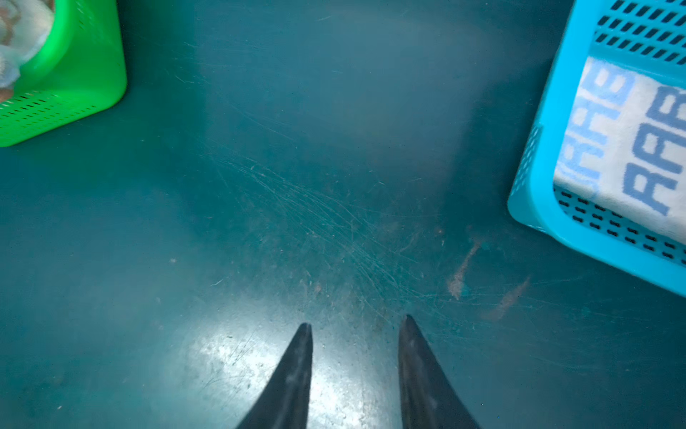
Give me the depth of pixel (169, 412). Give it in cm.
23.5 centimeters
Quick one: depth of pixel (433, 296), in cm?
23.3 centimeters
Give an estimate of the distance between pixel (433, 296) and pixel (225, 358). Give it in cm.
21.4 centimeters
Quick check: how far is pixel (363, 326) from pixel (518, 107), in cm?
27.2 centimeters
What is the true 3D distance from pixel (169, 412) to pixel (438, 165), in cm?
35.7 centimeters
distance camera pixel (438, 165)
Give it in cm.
25.7 centimeters
